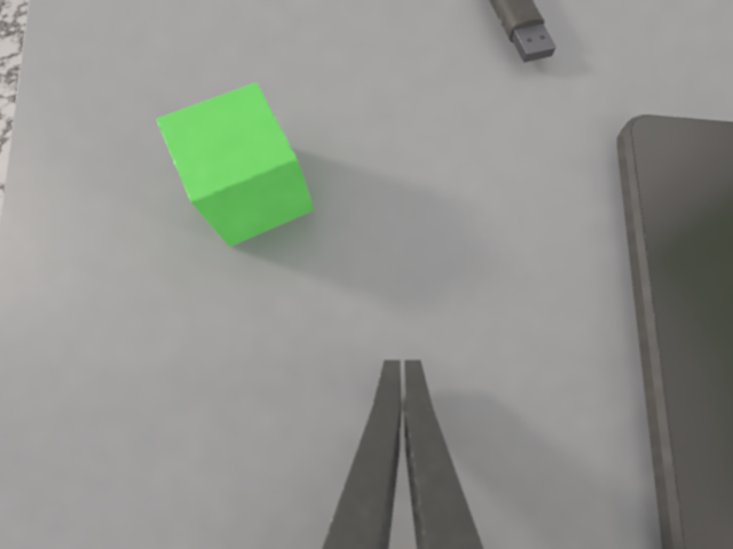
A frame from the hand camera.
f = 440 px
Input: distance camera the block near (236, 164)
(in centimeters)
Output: 11.8
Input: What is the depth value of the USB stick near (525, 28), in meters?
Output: 0.158
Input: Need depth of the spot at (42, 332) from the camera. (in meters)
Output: 0.136
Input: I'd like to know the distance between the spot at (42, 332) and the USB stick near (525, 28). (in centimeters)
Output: 18.7
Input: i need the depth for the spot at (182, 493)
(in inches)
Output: 4.7
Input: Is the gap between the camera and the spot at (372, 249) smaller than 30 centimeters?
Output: yes
